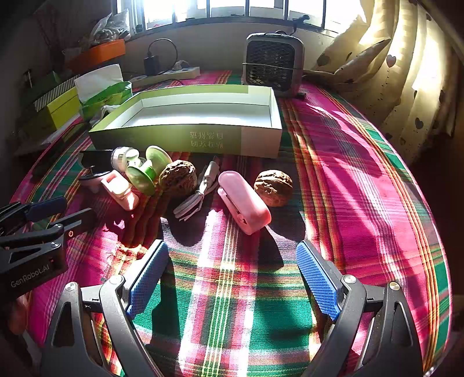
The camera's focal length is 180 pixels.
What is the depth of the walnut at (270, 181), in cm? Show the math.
True size ~ 3.0 cm
Endpoints: (262, 171), (287, 202)
Size in the image = sqrt((287 - 262)**2 + (202 - 171)**2) = 40 px
Depth = focal length * true size / size in the image = 180 * 3.0 / 40 = 13.5 cm
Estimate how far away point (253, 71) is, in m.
0.285
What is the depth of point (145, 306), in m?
0.071
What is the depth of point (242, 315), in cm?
8.9
